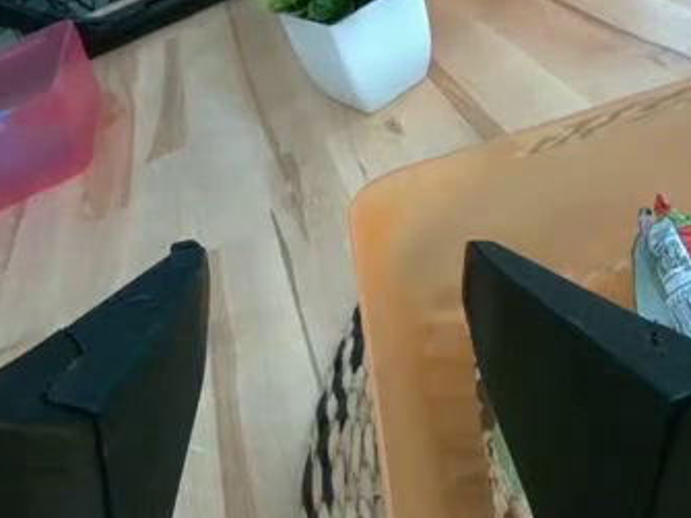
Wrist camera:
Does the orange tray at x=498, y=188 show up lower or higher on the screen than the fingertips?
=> Higher
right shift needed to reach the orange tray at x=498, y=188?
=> Yes
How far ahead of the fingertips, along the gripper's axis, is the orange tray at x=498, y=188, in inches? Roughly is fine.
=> 5
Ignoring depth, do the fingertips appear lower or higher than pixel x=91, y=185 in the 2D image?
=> Lower
